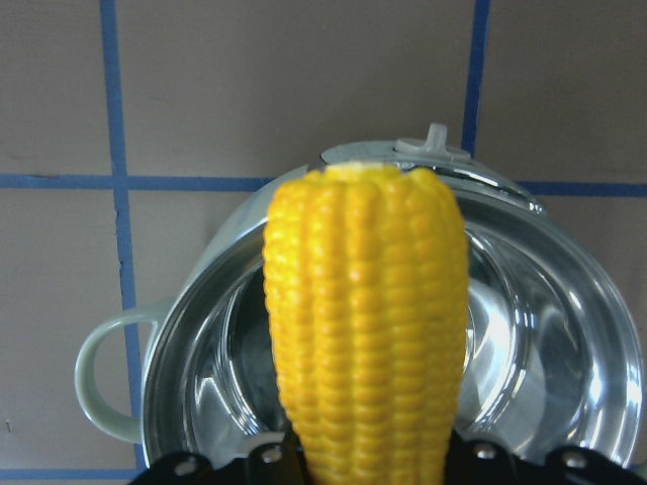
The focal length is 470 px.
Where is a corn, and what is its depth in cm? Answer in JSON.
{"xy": [365, 250], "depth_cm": 9.8}
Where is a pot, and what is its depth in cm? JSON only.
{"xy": [553, 376], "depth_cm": 26.4}
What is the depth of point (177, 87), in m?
0.31
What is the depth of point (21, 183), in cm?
32.3
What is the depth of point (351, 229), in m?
0.10
